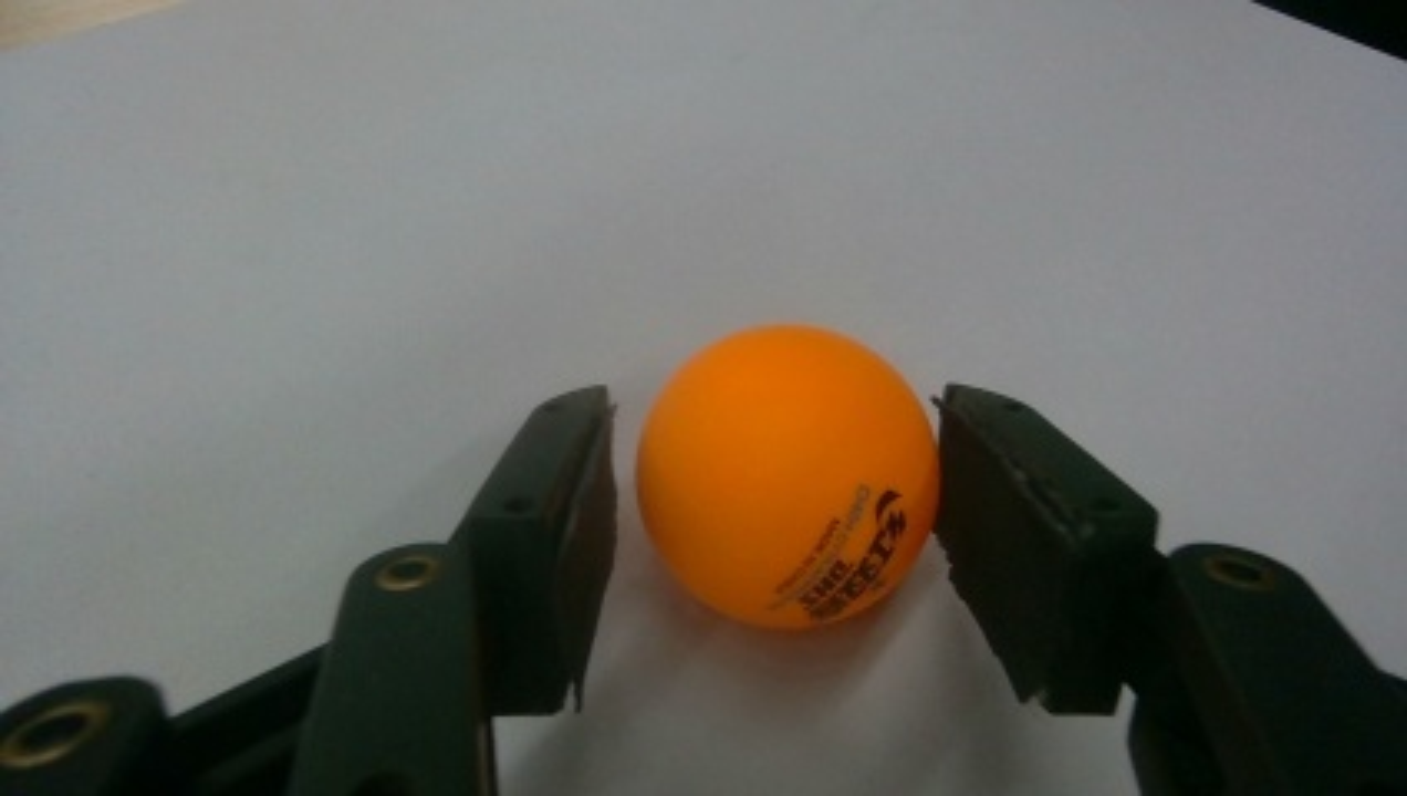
width across the orange ball seen at 788,449 (millimetres):
32
the orange ball seen at 788,449 range from camera (millimetres):
75
